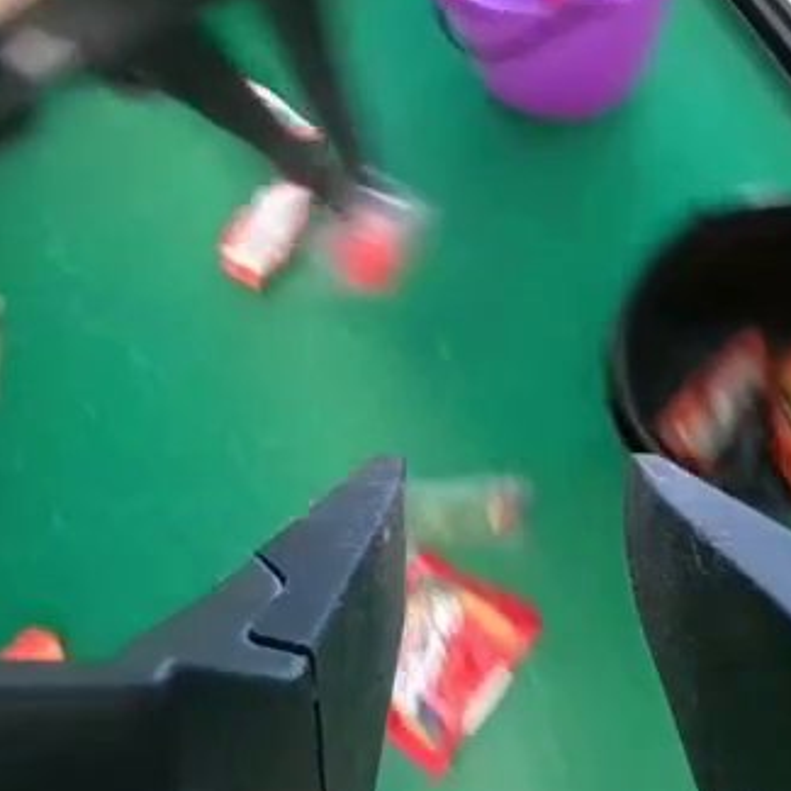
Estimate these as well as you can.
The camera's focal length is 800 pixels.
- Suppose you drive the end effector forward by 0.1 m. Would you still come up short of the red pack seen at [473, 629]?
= yes
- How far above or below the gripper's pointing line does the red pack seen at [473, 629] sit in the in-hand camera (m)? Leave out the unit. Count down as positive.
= 0.219
